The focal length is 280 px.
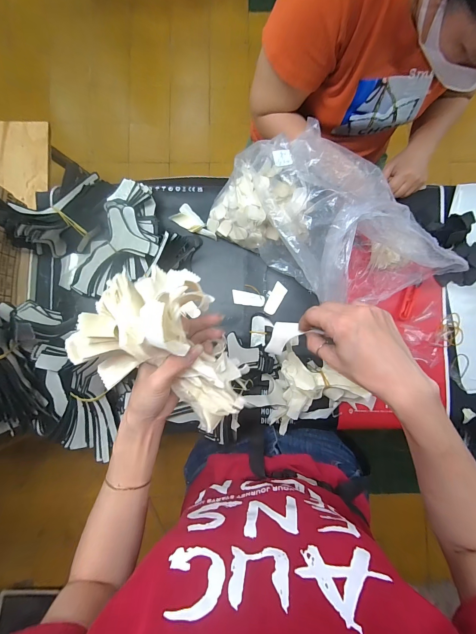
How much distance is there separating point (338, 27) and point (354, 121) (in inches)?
6.88

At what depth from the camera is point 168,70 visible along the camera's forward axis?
4.371 feet

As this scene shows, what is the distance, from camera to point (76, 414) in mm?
477

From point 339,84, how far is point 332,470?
633mm

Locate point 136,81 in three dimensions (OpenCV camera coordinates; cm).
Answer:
(-48.8, -113.4, 132.8)

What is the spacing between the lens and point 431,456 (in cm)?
26.9

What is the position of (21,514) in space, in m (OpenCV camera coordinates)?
(-0.955, 0.874, 1.241)

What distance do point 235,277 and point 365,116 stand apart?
390 millimetres

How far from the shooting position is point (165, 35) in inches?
52.13

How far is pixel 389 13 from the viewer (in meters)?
0.380

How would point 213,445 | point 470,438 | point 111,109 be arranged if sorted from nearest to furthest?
1. point 213,445
2. point 470,438
3. point 111,109

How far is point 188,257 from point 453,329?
1.910 ft

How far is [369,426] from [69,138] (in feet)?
5.343

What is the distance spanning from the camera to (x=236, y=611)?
0.620ft

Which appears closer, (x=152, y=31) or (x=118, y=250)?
(x=118, y=250)

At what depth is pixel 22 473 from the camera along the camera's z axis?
123.0 centimetres

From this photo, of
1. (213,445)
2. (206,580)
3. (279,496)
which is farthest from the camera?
(213,445)

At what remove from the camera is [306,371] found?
511mm

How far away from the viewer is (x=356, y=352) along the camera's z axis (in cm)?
26.0

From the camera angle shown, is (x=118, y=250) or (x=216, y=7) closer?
(x=118, y=250)

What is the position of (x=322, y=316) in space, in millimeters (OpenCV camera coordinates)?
(87, -1, 283)

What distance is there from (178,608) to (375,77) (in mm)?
727

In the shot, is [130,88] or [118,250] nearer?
[118,250]
